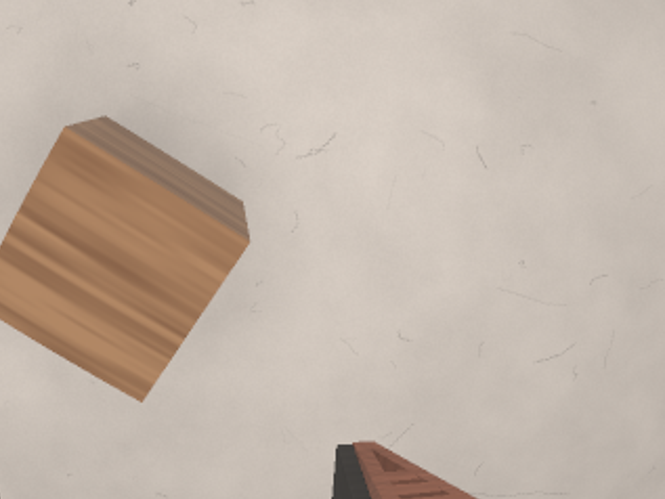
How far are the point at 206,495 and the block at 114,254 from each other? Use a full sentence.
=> Measured point to point, the point at 206,495 and the block at 114,254 are 11.2 cm apart.
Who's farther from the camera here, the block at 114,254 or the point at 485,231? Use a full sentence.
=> Ranking the block at 114,254 and the point at 485,231 by depth, the farther comes out as the point at 485,231.
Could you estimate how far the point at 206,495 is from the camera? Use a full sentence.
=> The distance from the camera to the point at 206,495 is 19.7 cm.
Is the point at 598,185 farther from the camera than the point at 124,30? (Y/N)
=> Y
